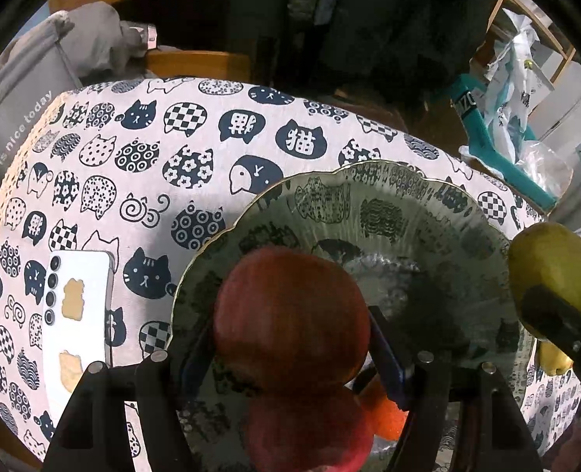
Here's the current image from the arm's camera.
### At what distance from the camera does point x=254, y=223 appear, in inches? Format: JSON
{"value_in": 6.3}

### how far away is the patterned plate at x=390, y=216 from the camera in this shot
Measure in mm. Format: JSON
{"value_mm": 173}

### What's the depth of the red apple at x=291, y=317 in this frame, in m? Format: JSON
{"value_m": 0.080}

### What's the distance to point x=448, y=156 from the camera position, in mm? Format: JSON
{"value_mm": 191}

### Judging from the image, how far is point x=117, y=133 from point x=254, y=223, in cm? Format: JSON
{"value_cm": 15.8}

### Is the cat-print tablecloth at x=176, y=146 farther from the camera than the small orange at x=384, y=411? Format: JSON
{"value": true}

